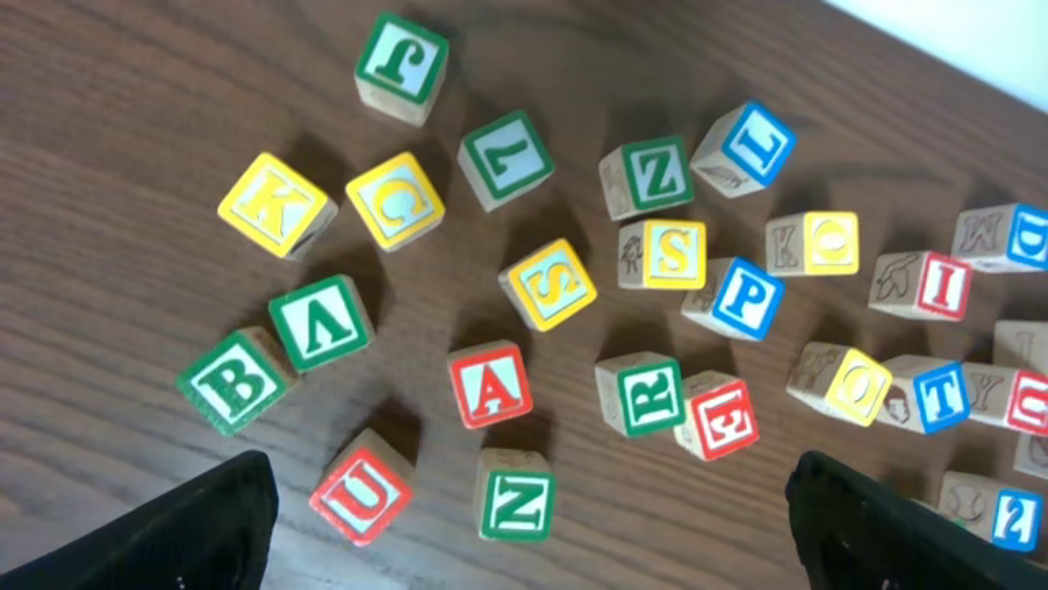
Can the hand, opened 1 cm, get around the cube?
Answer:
No.
